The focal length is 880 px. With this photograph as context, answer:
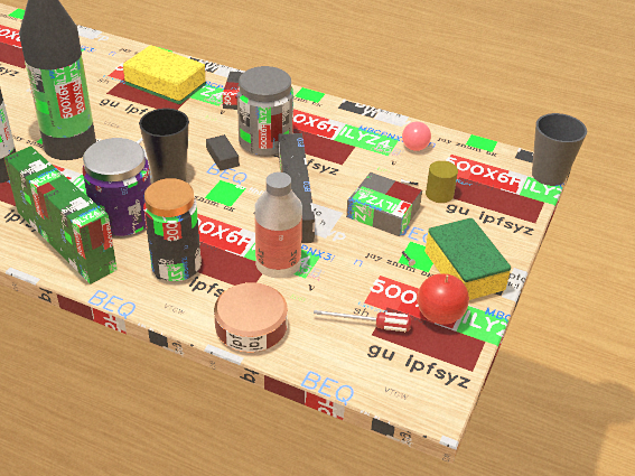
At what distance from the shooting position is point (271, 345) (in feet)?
3.318

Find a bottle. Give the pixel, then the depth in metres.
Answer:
[278,227], 1.045 metres

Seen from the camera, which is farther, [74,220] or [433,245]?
[433,245]

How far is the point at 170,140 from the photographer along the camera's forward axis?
3.796 feet

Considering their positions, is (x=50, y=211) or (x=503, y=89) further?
(x=503, y=89)

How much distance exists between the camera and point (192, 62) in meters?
1.401

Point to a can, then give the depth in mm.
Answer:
(251, 317), 1004 mm

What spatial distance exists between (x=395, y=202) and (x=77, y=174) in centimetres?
45.0

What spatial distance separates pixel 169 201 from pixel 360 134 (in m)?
0.410

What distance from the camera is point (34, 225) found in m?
1.149

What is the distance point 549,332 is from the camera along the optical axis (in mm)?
1979

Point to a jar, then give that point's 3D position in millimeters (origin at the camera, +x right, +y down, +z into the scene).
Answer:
[173, 230], at (-169, -9, 1028)

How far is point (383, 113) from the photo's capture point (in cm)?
137.9

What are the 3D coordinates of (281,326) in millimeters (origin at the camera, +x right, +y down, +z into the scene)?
(-41, 101, 1007)

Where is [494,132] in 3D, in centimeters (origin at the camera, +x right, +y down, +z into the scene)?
(50.9, -30.3, 254.4)

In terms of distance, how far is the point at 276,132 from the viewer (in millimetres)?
1257

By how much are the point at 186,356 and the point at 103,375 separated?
87.4 centimetres

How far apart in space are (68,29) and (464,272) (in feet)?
1.966

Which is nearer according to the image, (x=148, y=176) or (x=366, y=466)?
(x=148, y=176)

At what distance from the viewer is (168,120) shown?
120.6cm

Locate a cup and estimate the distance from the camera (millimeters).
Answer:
(556,152), 1211 millimeters
